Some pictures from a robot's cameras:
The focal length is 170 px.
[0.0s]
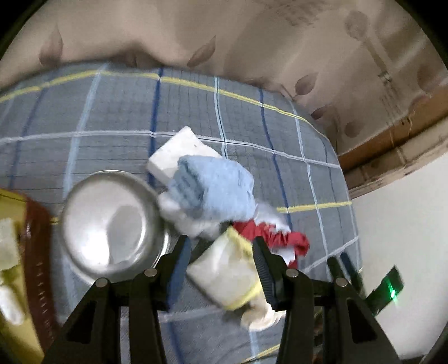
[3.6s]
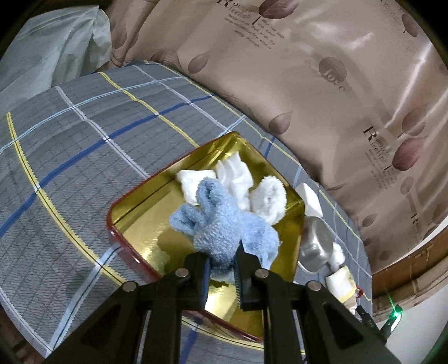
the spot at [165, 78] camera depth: 0.341 meters
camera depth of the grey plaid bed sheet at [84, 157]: 0.146 meters
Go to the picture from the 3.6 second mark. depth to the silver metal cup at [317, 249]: 0.247 meters
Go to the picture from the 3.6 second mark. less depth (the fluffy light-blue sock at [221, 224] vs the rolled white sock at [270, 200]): The fluffy light-blue sock
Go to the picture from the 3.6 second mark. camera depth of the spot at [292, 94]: 0.360 meters
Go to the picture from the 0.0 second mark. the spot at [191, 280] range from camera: 0.169 meters
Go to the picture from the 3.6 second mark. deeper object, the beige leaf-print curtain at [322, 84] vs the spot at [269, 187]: The beige leaf-print curtain at [322, 84]
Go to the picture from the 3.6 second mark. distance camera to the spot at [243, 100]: 0.411 meters
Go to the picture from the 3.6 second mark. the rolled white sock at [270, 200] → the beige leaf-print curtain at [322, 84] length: 0.365 meters
